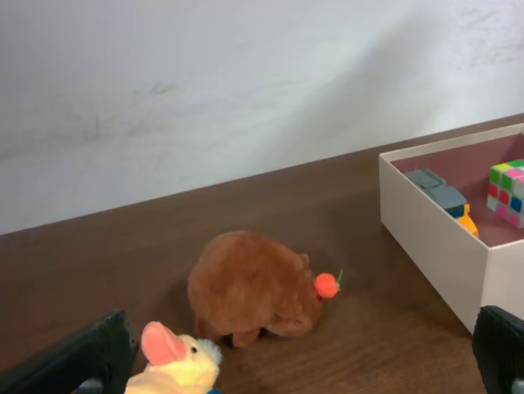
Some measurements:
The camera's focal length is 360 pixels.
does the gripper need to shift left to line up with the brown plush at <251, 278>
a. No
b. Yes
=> b
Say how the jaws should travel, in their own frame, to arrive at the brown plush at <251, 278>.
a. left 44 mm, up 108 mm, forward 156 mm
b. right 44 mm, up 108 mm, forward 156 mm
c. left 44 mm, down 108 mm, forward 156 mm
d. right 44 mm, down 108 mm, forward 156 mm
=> c
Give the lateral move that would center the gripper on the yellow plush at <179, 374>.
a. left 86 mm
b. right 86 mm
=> a
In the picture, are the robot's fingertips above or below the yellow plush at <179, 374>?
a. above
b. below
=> a
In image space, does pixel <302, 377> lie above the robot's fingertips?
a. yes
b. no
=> b
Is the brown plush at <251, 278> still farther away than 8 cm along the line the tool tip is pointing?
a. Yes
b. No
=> a
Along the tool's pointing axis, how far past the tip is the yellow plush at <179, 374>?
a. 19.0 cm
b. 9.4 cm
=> b
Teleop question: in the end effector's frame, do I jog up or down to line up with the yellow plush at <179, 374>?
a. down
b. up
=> a
